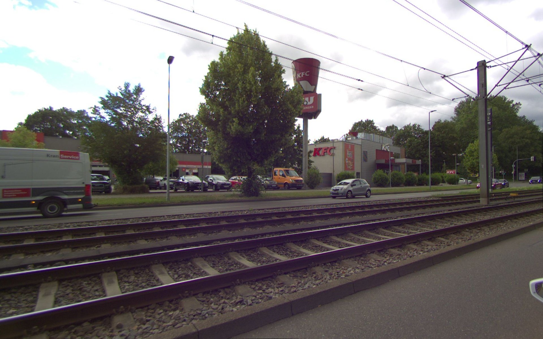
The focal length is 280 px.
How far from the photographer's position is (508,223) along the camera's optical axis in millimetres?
7890

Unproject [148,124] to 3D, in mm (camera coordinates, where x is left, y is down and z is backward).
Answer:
(9516, -3410, -21138)

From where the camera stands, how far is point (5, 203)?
9.60 metres

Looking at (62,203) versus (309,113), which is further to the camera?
(309,113)

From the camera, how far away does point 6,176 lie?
973 centimetres

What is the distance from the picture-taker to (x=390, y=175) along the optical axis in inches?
1648

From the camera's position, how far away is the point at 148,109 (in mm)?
22883

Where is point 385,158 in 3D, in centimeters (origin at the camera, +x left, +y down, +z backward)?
(-1964, -226, -4876)

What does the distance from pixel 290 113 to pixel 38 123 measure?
241ft

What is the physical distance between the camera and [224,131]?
1854 centimetres

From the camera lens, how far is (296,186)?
98.1ft

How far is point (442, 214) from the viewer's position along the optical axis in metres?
9.96

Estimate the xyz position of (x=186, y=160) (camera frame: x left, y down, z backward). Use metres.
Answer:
(19.88, -2.50, -63.50)

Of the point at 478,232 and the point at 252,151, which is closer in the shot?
the point at 478,232

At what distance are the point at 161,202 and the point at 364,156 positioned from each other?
39078 mm

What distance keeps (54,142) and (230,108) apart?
46670mm

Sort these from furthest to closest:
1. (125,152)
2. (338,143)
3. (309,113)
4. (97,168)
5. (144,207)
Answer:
(338,143)
(309,113)
(125,152)
(144,207)
(97,168)

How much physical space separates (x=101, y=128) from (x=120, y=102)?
7.56ft

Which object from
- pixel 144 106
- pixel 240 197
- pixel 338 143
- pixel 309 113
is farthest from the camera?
pixel 338 143

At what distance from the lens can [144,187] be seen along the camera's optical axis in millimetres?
20615

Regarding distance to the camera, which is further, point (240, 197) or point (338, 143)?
point (338, 143)

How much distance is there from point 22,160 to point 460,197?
77.1 ft

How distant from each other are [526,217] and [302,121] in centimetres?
2558
